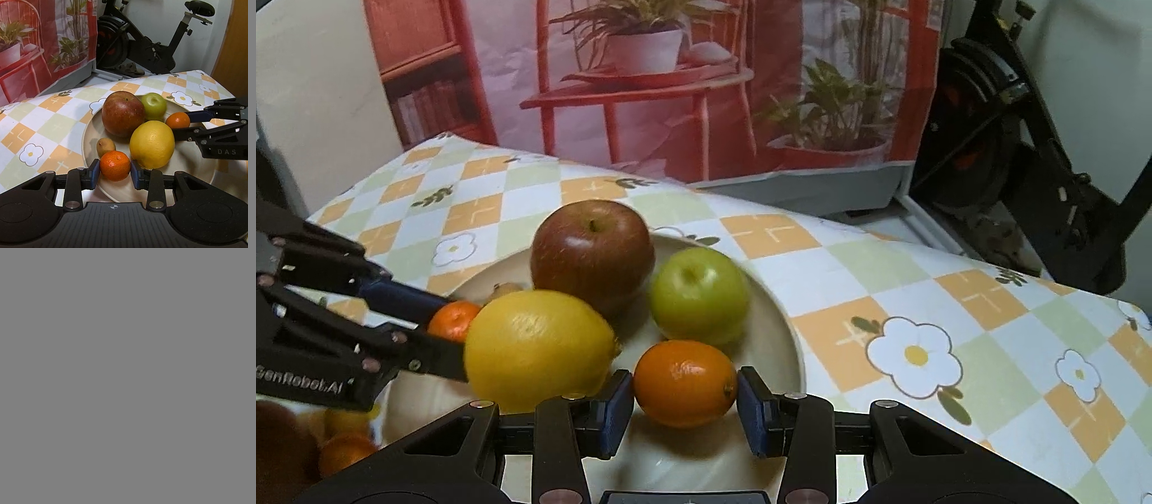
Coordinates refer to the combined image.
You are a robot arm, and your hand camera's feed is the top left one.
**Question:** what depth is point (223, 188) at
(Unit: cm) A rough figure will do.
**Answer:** 17 cm

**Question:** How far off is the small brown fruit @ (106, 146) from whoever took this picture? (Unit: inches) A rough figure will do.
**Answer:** 7 in

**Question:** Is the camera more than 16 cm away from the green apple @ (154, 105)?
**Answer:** yes

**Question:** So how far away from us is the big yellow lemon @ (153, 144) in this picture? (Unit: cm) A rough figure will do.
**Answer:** 15 cm

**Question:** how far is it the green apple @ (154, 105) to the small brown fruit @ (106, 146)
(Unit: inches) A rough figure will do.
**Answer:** 4 in

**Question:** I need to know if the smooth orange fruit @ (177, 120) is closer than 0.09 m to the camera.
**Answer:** no

